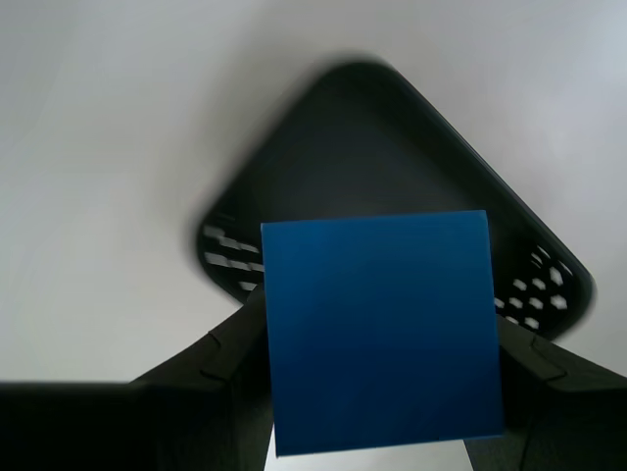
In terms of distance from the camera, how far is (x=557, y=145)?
23.7 cm

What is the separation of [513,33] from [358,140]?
0.104 metres

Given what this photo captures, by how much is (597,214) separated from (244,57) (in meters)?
0.248

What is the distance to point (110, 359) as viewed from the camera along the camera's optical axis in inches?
11.72

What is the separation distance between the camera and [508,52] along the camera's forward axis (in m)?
0.216

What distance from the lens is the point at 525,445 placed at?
62 millimetres

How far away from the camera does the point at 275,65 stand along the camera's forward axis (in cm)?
21.7

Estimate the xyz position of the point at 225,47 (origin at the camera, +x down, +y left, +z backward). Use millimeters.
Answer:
(-106, 55, -213)

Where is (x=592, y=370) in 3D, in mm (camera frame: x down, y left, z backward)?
(21, -43, -60)

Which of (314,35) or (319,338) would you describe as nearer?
(319,338)

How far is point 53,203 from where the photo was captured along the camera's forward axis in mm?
247

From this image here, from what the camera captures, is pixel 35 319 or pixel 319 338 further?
pixel 35 319

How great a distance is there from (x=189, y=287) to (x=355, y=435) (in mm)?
230

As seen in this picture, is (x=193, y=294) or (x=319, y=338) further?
(x=193, y=294)

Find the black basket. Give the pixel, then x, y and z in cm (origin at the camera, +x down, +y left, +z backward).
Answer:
(372, 147), at (-5.4, -3.0, -23.5)

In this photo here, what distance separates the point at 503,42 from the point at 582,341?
232mm

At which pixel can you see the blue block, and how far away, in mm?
[381,295], 69 mm

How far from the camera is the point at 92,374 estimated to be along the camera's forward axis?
30.3 centimetres

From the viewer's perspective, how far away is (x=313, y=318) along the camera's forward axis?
6.9 cm
